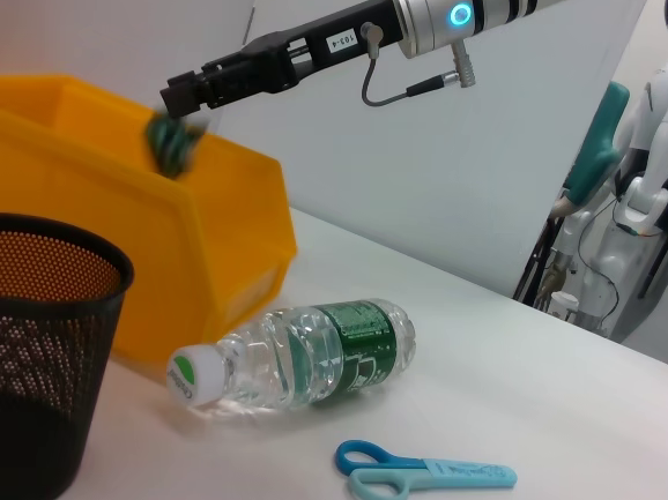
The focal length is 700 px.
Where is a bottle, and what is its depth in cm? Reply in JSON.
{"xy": [301, 356], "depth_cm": 41.7}
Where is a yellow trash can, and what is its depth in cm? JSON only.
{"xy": [231, 251], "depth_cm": 52.3}
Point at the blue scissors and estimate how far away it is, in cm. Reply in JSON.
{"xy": [421, 480], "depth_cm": 40.7}
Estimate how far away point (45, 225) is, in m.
0.33
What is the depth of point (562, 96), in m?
0.76
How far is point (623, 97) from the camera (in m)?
1.66
